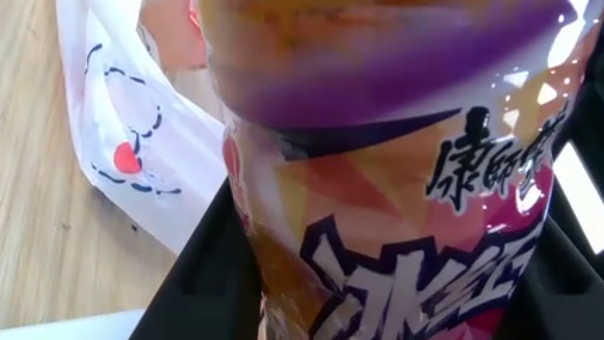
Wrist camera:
What's the depth of the tea bottle at (408,190) in this frame?
A: 14 millimeters B: 23 millimeters C: 65 millimeters D: 39 millimeters
C: 65 millimeters
What is the depth value of the surface at (83,309)?
A: 130 millimeters B: 282 millimeters C: 191 millimeters
C: 191 millimeters
Please estimate how far the surface at (83,309) lies from the tea bottle at (408,190).
A: 115 millimeters B: 172 millimeters
B: 172 millimeters
Distance of the surface at (263,255) from the lens?
A: 84 millimeters B: 45 millimeters C: 156 millimeters
A: 84 millimeters
How far is it from the surface at (92,80) over to the surface at (229,288)?
A: 164 millimeters B: 557 millimeters C: 1028 millimeters D: 302 millimeters
A: 164 millimeters
Which is nearer in depth, the surface at (392,190) or the surface at (77,63)?
A: the surface at (392,190) B: the surface at (77,63)
A: the surface at (392,190)
Please report the distance between the lens and the surface at (92,80).
A: 125 millimeters B: 211 millimeters
B: 211 millimeters
